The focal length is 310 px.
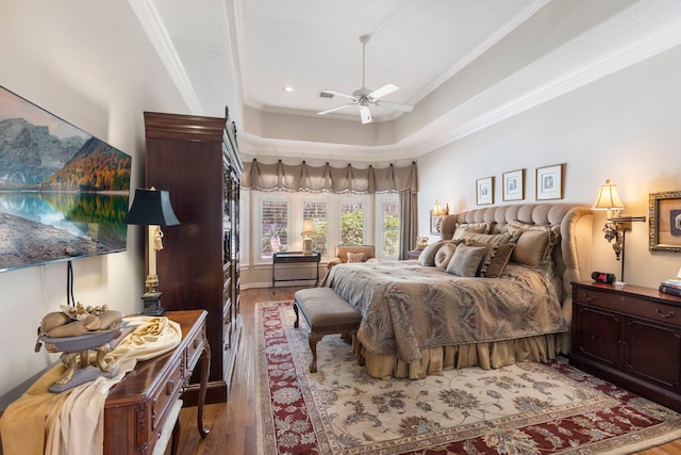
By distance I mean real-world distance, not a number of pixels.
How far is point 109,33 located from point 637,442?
3869 mm

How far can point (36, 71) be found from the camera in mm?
1190

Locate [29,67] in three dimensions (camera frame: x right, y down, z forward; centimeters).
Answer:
(-115, -59, 115)

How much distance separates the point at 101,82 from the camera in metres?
1.68

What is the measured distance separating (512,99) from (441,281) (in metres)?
2.64

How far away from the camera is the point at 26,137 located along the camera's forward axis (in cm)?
106

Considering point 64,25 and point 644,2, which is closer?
point 64,25

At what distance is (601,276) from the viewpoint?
2.80m

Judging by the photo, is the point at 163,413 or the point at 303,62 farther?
the point at 303,62

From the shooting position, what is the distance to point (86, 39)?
1.54m

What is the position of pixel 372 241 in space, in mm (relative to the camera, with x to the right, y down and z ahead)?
(710, 302, 6836)

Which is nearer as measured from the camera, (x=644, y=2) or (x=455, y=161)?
(x=644, y=2)

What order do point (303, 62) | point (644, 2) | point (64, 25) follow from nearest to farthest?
point (64, 25) → point (644, 2) → point (303, 62)

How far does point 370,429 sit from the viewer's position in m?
1.99

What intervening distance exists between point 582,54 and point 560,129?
83cm

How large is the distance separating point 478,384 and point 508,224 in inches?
83.1

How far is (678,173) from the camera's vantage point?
2.52 metres

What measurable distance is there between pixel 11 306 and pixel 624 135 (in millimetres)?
4337

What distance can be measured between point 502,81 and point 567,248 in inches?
74.4

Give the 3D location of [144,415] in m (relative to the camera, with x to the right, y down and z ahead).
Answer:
(-0.62, 0.59, 0.98)

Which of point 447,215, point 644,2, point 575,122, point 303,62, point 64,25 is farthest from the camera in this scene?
point 447,215

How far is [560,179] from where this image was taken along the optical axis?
348cm

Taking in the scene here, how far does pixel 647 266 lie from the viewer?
271 cm
